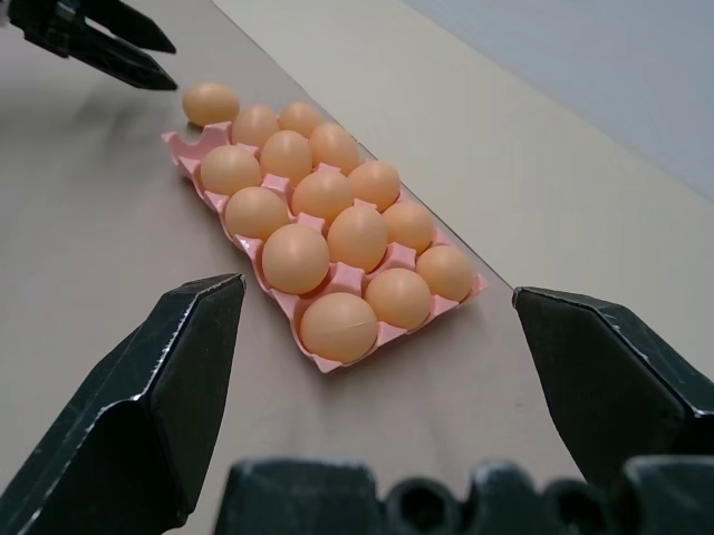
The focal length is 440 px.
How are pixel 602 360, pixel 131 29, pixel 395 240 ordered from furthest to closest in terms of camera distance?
pixel 131 29 → pixel 395 240 → pixel 602 360

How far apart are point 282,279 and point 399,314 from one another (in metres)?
0.070

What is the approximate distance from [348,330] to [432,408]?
0.073 meters

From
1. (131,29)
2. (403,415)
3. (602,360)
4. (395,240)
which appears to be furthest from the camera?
(131,29)

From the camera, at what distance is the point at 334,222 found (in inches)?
11.45

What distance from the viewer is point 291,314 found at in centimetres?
24.3

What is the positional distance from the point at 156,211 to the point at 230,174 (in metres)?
0.066

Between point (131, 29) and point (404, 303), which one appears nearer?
point (404, 303)

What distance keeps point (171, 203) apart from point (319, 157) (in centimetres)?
11.8

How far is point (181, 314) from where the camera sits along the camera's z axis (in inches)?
2.74

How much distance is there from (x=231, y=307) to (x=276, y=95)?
0.437 m

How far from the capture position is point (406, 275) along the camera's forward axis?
26.4 centimetres

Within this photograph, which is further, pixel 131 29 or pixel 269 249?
pixel 131 29

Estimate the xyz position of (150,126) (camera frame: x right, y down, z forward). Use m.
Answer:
(-0.179, -0.123, 0.387)

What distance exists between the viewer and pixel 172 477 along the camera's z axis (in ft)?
0.205

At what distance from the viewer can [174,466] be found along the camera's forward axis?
0.062 m

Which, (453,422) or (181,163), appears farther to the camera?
(181,163)

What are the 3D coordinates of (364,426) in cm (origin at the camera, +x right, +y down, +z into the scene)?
(0.7, 8.8, 23.9)

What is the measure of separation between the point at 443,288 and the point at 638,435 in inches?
8.57

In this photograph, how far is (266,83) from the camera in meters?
0.499

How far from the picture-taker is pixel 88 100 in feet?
1.280

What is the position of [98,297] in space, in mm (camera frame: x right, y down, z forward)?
(-150, 19, 259)

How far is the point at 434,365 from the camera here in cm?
27.9
